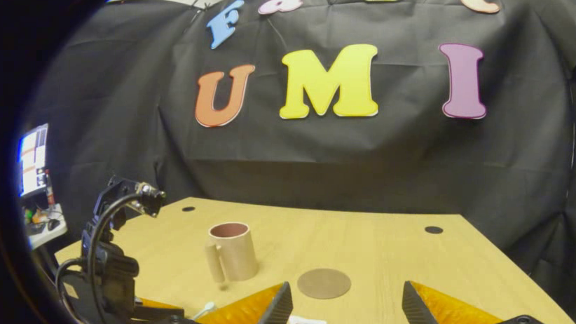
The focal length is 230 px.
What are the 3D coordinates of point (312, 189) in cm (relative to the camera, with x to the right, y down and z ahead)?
(8.9, 11.0, 80.1)

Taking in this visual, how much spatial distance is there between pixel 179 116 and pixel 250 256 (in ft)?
3.521

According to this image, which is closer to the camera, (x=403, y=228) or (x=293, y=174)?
(x=403, y=228)

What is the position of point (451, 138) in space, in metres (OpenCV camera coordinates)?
(0.504, -0.100, 0.564)

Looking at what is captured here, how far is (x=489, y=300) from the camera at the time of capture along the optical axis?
17.1cm

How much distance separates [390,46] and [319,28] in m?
0.322

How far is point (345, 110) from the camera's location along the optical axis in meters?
0.745

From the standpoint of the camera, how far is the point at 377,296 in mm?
275

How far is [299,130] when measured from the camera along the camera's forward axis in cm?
82.1

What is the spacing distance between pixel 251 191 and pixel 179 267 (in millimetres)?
518

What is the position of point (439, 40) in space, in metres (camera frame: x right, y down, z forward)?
(0.478, -0.524, 0.542)

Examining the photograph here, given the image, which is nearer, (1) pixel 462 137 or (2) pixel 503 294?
(2) pixel 503 294

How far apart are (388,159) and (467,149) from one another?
272mm

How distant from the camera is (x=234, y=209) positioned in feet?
2.679

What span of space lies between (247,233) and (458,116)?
0.698 m

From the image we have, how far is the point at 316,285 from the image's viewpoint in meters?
0.328

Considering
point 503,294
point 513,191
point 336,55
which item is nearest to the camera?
point 503,294

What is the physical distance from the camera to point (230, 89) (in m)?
0.986

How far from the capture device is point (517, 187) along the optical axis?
1.404 feet

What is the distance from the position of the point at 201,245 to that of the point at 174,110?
38.79 inches

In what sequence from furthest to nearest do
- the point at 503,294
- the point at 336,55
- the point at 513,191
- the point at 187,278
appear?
the point at 336,55 > the point at 513,191 > the point at 187,278 > the point at 503,294

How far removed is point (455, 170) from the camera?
565mm

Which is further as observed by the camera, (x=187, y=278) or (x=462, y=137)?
(x=462, y=137)
